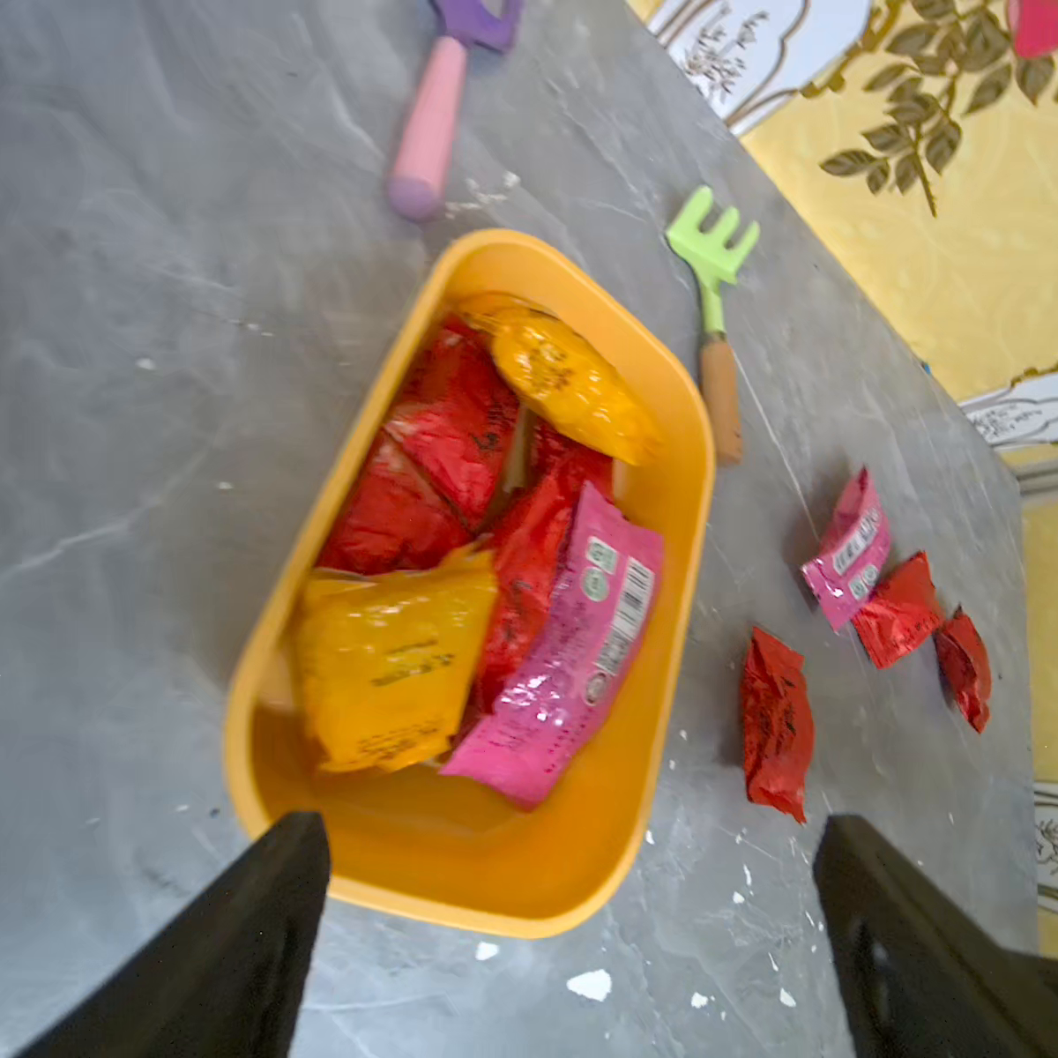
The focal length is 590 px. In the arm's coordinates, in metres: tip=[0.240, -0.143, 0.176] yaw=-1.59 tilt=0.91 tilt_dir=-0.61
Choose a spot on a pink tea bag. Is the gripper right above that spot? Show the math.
Pink tea bag: at (555, 699)
Where the gripper would land: (335, 758)
Offset right in the image ≈ 0.091 m
Offset up in the image ≈ 0.016 m
Image right, in the arm's axes = (cos(yaw), sin(yaw)) = (cos(-1.59), sin(-1.59)) = (-0.019, -1.000)
Image up, in the arm's axes = (-sin(yaw), cos(yaw)) = (1.000, -0.019)
Move = offset right × image right + offset up × image up = 0.091 × (-0.019, -1.000) + 0.016 × (1.000, -0.019) = (0.014, -0.091) m
Target = tip + move = (0.240, -0.143) + (0.014, -0.091) = (0.254, -0.234) m
Length of the move = √(0.014² + (-0.091)²) = 0.092 m
Lined up (within 0.02 m)? 0.092 ≥ 0.02, so no
